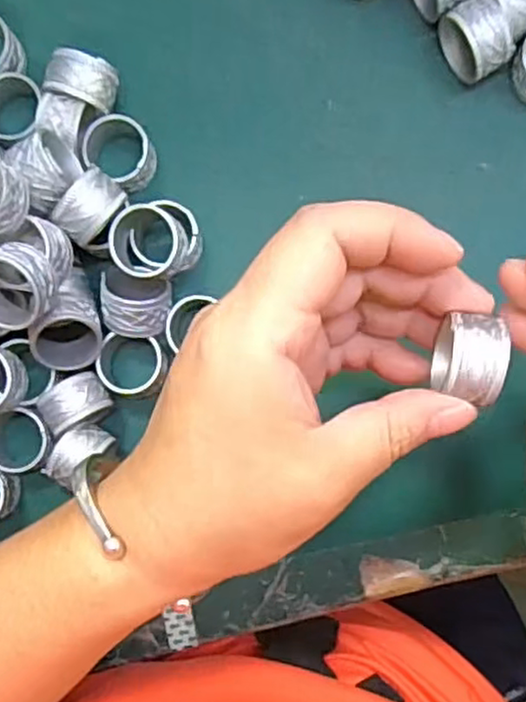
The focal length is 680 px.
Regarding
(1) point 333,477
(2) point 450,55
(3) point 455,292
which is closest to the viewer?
(1) point 333,477

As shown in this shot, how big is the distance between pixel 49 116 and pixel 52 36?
0.174 ft

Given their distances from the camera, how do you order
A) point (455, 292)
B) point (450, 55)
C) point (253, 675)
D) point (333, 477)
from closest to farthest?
point (333, 477), point (455, 292), point (253, 675), point (450, 55)

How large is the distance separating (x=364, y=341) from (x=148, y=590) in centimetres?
10.6

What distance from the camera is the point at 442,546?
11.17 inches

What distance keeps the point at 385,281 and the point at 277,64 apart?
149 mm

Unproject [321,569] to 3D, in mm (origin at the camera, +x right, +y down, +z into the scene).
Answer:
(25, 94, 285)

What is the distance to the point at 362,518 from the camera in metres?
0.287

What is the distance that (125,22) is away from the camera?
31.6 cm

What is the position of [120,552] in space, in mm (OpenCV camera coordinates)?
(-40, 57, 188)

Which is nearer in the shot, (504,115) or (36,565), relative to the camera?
(36,565)

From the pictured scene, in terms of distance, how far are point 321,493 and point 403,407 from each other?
0.038 meters

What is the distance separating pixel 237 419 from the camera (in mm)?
177

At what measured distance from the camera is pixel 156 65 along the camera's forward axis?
1.025 ft

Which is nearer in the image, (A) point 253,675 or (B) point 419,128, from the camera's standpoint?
(A) point 253,675

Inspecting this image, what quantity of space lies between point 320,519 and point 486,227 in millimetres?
171

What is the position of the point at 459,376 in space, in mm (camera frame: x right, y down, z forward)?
(58, 8, 199)

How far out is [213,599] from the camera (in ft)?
0.940

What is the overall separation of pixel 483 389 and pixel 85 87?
19.6 centimetres

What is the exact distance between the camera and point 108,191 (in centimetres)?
27.1

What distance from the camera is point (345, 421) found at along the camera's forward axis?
19.3 centimetres

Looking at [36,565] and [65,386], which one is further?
[65,386]

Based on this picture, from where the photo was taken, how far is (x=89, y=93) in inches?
11.31
